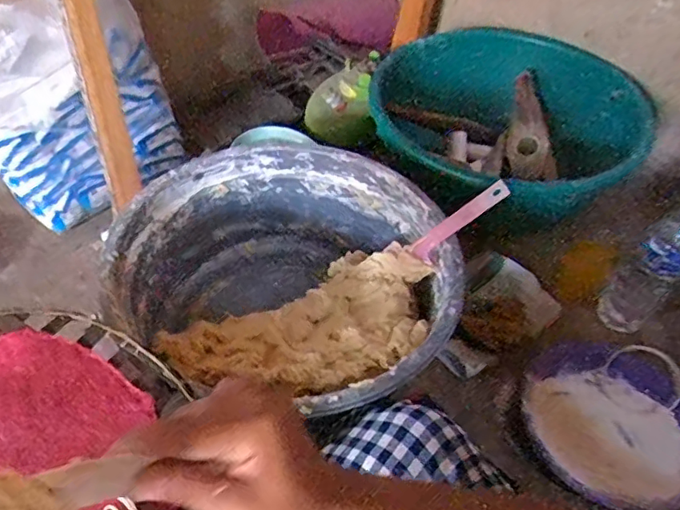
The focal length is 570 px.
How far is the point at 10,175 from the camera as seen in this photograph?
2.722 feet

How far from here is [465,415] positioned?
0.713m

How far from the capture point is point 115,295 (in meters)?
0.610

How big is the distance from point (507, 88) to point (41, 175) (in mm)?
769

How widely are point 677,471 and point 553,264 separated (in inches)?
12.63

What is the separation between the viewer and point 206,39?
105.5 centimetres

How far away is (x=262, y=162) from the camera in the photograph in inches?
31.80

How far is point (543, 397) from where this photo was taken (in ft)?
2.427

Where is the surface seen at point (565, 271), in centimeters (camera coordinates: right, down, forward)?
(33.6, 2.6, 87.5)

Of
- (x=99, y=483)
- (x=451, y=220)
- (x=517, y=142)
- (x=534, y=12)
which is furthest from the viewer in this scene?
(x=534, y=12)

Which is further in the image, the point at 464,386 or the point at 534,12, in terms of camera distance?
the point at 534,12

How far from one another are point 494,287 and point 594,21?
1.792 ft

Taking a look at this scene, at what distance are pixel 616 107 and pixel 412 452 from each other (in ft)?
2.370

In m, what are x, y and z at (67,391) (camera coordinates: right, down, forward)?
(-0.240, 0.121, 0.482)

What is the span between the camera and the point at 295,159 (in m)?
0.812

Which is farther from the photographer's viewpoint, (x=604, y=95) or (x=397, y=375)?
(x=604, y=95)

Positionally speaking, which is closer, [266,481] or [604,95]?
[266,481]

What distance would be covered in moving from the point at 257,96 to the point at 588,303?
73.2 cm

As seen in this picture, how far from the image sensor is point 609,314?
0.818 m

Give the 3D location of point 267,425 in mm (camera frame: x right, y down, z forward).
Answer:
(-36, 85, 277)

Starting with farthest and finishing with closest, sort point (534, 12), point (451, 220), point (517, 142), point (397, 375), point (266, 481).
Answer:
point (534, 12) > point (517, 142) > point (451, 220) > point (397, 375) > point (266, 481)

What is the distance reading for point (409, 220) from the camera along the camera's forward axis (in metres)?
0.774

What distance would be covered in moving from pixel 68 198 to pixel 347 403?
1.947 feet
